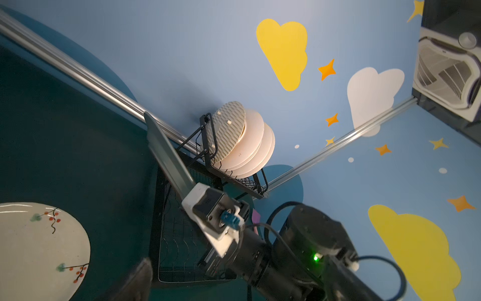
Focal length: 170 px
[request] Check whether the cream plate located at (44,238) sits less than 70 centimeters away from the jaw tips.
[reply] yep
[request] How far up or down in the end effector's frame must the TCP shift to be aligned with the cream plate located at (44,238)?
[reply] down: 15.7 centimeters
